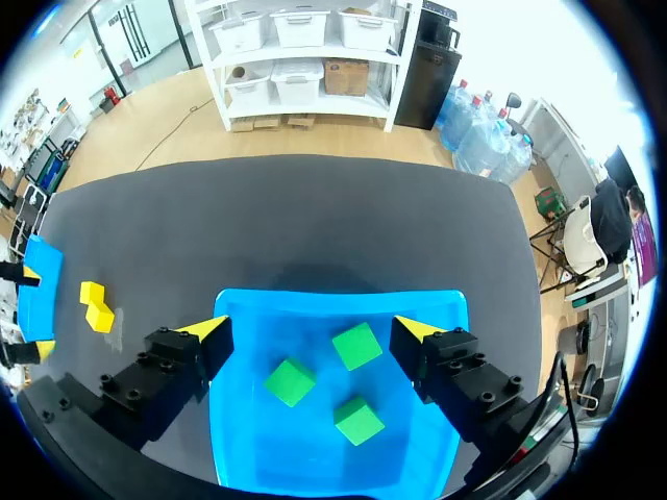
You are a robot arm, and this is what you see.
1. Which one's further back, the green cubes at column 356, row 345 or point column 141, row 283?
point column 141, row 283
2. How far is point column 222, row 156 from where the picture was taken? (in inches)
47.1 in
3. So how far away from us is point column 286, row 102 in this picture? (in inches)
44.3 in
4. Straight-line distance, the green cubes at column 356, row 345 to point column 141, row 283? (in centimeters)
25.1 cm
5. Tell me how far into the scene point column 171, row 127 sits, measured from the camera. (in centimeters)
137.9 cm
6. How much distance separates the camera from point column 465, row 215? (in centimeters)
23.5 cm
